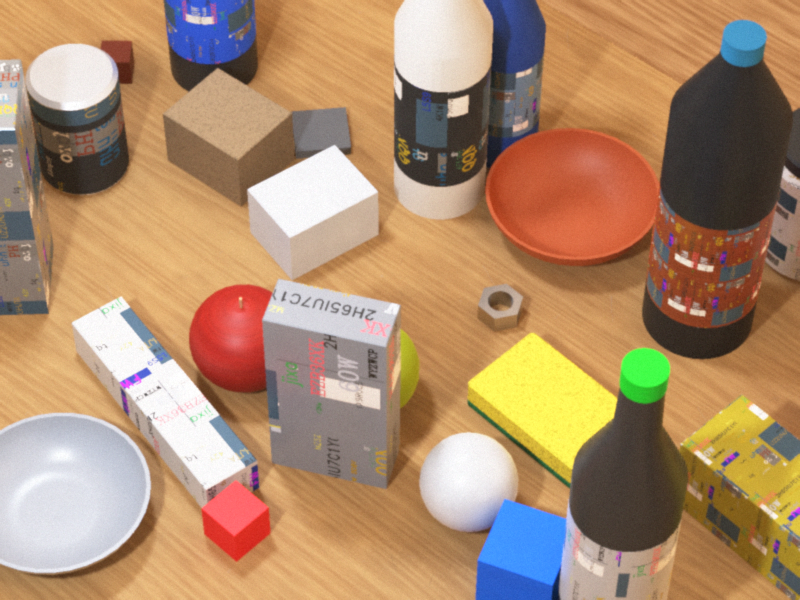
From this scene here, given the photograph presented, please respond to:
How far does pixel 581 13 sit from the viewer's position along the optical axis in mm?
3324

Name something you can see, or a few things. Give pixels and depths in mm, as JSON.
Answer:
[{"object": "bottle", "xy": [717, 199], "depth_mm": 1646}]

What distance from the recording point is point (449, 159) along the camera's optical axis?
1826 millimetres

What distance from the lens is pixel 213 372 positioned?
5.673ft

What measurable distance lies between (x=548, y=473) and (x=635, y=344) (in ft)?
0.470

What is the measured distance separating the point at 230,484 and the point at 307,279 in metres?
0.224

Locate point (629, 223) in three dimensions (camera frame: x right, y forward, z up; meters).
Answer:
(0.187, 1.868, 0.062)

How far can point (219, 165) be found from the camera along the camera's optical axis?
1.868m

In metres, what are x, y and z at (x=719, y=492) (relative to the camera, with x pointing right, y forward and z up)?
(0.230, 1.649, -0.139)

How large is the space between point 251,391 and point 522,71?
339 mm

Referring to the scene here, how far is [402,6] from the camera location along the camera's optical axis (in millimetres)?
1754

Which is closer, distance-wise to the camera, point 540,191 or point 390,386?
point 390,386

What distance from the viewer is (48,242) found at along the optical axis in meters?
1.828

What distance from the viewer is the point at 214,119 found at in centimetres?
187.1

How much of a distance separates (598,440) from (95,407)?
46.2cm

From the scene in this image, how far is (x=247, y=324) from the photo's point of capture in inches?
67.58

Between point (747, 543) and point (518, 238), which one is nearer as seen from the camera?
point (747, 543)

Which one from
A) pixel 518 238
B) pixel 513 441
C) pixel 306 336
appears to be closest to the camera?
pixel 306 336
